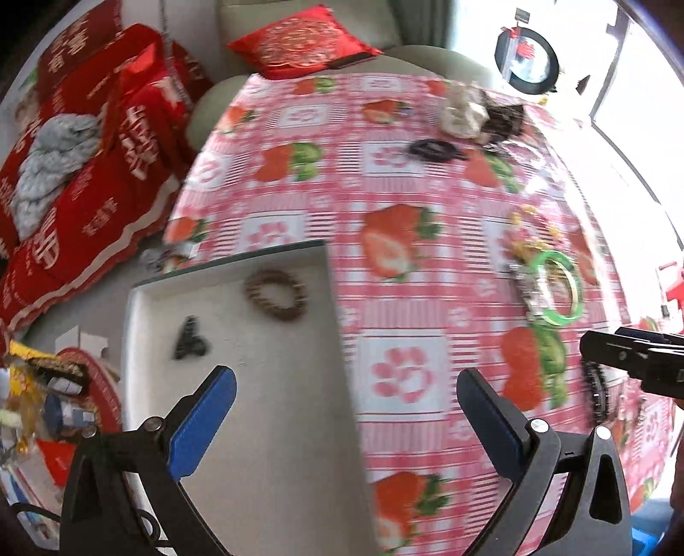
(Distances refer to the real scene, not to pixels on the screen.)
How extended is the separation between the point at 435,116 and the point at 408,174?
167mm

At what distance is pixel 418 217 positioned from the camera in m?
0.251

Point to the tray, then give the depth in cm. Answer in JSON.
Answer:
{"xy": [299, 428], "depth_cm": 18.1}

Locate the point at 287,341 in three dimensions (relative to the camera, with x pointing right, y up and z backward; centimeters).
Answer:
(-4.7, -4.0, -20.8)

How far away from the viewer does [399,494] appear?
159 mm

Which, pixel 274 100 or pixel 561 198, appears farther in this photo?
pixel 274 100

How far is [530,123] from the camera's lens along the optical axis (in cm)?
33.0

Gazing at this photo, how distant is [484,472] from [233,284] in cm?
27.9

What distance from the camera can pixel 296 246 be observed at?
0.688ft

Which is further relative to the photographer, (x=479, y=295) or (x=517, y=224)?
(x=517, y=224)

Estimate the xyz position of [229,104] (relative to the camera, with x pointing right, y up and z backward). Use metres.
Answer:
(-0.306, 0.496, -0.517)

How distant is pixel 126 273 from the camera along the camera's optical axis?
89.8 centimetres

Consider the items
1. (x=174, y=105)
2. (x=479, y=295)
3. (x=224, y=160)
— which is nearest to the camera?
(x=479, y=295)

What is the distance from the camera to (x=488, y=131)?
0.301 m

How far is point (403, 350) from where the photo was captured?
8.03 inches

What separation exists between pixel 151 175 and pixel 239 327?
33.02 inches

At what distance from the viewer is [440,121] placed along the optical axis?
0.304m

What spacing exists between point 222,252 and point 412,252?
7.57 inches
